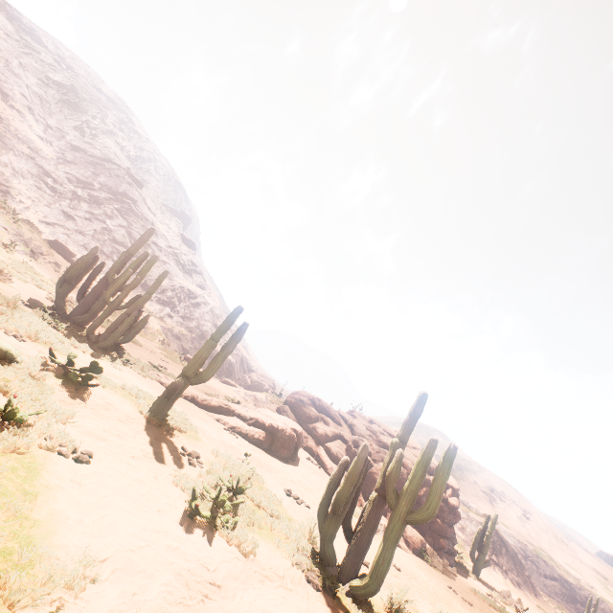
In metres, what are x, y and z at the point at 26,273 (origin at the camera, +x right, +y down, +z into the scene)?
(-16.67, -1.97, 18.23)

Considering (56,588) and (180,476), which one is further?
(180,476)

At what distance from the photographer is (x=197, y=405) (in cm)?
1280

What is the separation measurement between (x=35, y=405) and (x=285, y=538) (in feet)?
15.9

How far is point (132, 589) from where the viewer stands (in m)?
2.69

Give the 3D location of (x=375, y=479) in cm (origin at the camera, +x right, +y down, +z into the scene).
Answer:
(349, 869, 1541)

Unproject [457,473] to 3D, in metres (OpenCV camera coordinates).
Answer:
(30.25, 33.52, 61.47)

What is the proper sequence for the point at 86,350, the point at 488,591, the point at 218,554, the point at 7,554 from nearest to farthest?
the point at 7,554 → the point at 218,554 → the point at 86,350 → the point at 488,591

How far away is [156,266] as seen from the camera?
46531 mm

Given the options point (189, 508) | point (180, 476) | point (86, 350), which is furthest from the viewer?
point (86, 350)

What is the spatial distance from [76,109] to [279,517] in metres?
82.8

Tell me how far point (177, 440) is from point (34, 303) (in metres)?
10.1

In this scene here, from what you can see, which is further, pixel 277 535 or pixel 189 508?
pixel 277 535

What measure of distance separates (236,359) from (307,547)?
46013 mm

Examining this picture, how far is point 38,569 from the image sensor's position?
7.67ft

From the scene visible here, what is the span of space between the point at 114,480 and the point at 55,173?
53748mm

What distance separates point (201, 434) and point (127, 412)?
2.71 m

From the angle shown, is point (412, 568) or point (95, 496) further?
point (412, 568)

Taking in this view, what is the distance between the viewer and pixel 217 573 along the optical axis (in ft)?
12.1

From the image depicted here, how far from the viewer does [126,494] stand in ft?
13.2

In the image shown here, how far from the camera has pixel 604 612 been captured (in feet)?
128

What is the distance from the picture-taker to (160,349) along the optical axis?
24.4 metres

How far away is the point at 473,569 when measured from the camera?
55.7ft
